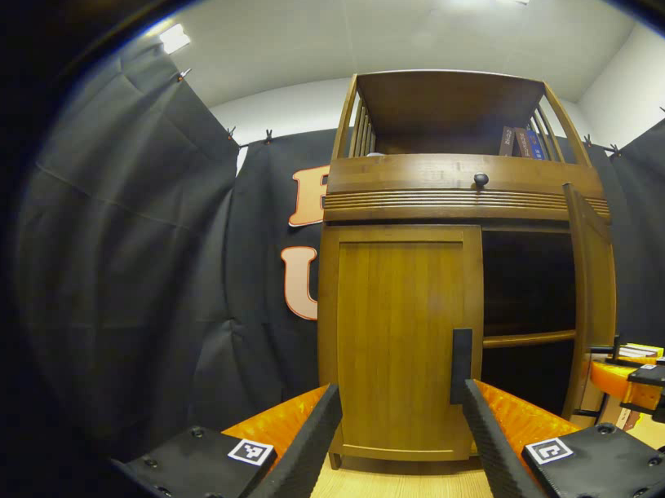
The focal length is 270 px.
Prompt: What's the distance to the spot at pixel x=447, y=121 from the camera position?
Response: 776 millimetres

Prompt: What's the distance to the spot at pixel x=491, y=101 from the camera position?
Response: 623 millimetres

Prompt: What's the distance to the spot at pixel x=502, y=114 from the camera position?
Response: 660 millimetres

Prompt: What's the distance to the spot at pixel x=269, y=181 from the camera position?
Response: 1237 millimetres

